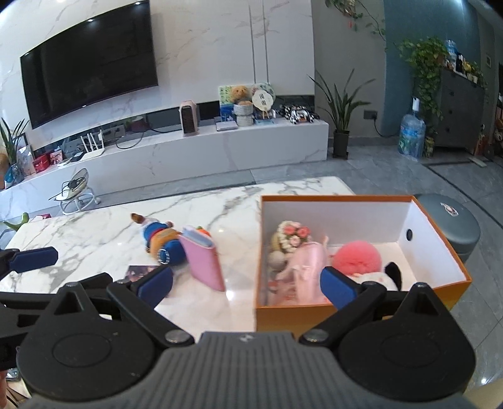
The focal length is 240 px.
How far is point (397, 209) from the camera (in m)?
0.377
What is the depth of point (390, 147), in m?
2.011
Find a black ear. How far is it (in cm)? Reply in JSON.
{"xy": [392, 269], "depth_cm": 28.5}
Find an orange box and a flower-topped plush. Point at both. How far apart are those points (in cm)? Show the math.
Orange box: at (381, 220), depth ≈ 39.4 cm
Flower-topped plush: at (290, 235), depth ≈ 35.6 cm
Gap across the image ≈ 18.6 cm
Depth gap = 39.4 − 35.6 = 3.8 cm
Straight-line distance = √(gap across the image² + depth gap²) = √(18.6² + 3.8²) = 19.0 cm
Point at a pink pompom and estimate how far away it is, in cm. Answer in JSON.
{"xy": [357, 257], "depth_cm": 32.0}
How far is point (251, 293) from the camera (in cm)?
36.5
